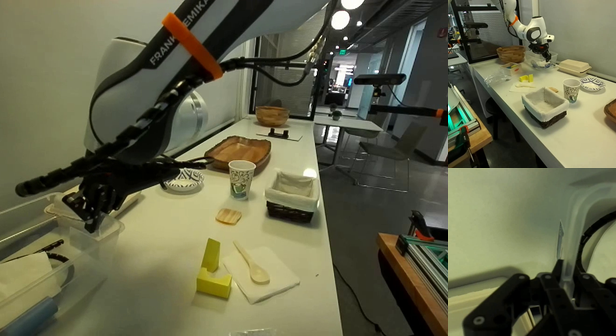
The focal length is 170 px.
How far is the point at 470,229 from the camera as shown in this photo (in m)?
0.21

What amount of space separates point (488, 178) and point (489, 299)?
0.14m

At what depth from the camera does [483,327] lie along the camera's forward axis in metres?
0.08

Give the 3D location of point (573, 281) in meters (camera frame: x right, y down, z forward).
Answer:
(0.033, 0.024, 0.138)

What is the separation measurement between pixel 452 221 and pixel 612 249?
0.697ft

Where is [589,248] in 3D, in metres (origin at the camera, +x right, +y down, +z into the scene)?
(0.081, -0.005, 0.242)

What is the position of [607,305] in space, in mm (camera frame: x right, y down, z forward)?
(40, 28, 90)

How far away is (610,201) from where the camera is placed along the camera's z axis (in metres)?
0.21

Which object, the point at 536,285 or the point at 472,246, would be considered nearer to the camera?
the point at 536,285

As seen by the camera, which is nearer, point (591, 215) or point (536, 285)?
point (536, 285)

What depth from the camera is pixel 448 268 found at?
0.25m

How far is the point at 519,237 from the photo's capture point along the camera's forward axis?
23.8 centimetres

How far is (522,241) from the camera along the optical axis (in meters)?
0.24

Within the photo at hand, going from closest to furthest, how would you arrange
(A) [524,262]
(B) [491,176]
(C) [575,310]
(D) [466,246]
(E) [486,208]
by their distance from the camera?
(C) [575,310], (B) [491,176], (E) [486,208], (D) [466,246], (A) [524,262]

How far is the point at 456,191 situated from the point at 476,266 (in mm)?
109

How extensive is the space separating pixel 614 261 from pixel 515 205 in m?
0.16

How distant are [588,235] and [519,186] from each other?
0.11 meters

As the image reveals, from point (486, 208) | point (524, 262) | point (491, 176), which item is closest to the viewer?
point (491, 176)

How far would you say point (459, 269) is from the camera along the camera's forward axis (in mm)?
251

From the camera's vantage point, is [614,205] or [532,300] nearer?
[532,300]

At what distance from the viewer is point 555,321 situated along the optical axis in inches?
3.11

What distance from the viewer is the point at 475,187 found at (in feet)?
0.62

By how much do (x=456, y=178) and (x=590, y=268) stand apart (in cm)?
20.5
